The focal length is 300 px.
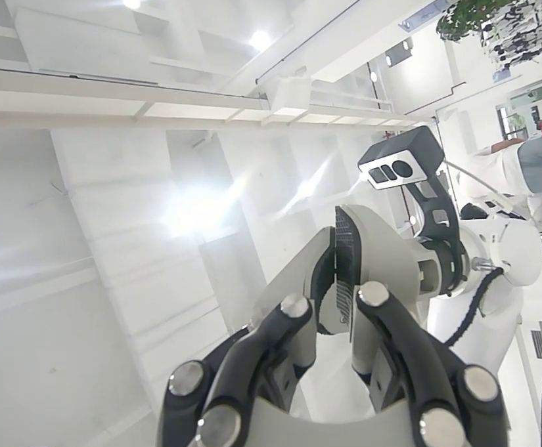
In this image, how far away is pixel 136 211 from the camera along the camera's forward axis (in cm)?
502.0

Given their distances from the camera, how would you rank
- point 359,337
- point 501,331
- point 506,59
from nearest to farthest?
point 359,337
point 501,331
point 506,59

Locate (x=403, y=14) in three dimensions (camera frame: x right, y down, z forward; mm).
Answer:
(2111, -3337, 4294)

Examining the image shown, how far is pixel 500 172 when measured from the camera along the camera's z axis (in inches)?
69.13

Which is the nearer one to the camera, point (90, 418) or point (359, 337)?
point (359, 337)

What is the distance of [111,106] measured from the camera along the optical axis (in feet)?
15.061

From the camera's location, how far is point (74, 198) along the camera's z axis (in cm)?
470.1

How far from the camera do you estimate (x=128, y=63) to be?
4.670 m

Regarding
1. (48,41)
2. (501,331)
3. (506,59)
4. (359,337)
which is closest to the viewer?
(359,337)

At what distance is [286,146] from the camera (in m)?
6.287

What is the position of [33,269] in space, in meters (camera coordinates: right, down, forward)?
(-2.950, 0.600, 4.567)

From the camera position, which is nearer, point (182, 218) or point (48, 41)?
point (48, 41)

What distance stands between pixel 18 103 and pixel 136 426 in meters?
4.667

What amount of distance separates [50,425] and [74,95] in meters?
4.256

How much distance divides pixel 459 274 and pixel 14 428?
5810 millimetres

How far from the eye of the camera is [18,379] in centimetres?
442.6

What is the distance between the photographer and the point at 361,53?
512.7cm

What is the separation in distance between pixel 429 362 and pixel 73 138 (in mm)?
5507

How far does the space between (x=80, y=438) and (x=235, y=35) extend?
21.635ft

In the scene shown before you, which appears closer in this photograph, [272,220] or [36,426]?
[36,426]

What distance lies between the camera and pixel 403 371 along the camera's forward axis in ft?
0.219

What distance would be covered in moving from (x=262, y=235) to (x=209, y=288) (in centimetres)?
136.5

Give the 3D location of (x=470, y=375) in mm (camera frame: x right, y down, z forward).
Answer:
(47, 37, 61)
